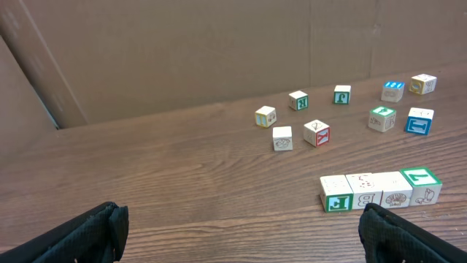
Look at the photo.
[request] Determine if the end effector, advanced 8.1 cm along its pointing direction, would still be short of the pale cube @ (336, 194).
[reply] Yes
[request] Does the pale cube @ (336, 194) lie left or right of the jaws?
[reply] Right
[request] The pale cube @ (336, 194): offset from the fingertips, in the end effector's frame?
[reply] 11.5 cm right, 10.7 cm down, 13.6 cm forward
